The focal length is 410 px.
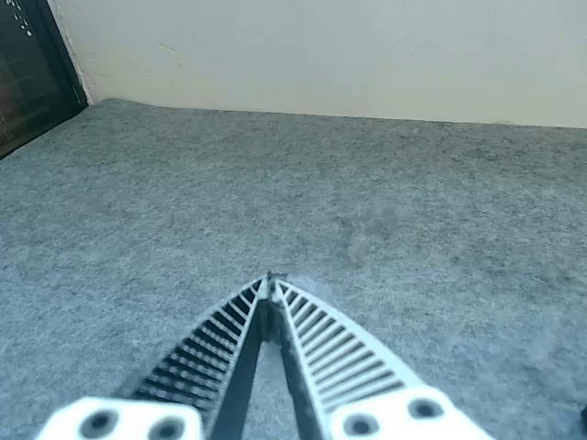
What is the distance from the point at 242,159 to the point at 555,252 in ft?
0.921

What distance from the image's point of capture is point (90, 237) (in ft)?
1.125

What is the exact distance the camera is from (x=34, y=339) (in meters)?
0.267

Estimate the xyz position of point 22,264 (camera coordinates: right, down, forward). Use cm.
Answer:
(-21.3, 3.5, 32.6)

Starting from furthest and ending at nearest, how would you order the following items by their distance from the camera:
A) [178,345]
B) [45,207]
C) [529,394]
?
[45,207] → [529,394] → [178,345]

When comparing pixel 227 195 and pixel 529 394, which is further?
pixel 227 195

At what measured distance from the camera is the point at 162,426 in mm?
71

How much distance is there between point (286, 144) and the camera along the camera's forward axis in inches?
17.07

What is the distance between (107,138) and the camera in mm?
484

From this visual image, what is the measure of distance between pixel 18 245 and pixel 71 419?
33.3 cm

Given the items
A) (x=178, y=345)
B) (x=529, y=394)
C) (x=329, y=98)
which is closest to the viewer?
(x=178, y=345)

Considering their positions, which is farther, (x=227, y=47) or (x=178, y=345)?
(x=227, y=47)

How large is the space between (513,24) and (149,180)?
366 mm

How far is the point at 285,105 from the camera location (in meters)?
0.490

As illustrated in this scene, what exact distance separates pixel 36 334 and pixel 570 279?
34.5cm

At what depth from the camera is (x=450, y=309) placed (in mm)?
253

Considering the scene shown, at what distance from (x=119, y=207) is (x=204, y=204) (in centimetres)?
7.8

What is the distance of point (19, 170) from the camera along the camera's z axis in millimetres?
444

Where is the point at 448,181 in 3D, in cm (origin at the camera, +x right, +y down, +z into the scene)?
(13.3, -3.3, 35.5)

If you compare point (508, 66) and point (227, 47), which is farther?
point (227, 47)

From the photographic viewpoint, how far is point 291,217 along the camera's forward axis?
338 mm

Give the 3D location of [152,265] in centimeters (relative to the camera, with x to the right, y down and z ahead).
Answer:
(-10.5, 3.4, 31.0)

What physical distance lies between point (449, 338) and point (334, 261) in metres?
0.091
